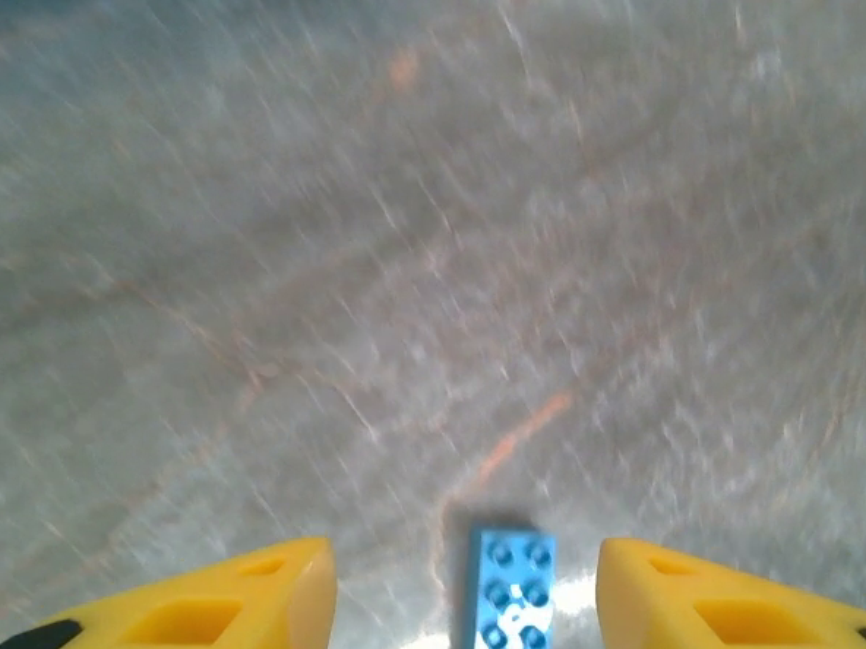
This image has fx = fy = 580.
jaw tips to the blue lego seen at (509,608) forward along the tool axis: 90 mm
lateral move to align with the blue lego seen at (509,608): 18 mm right
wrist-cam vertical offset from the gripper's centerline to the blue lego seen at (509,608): 117 mm down
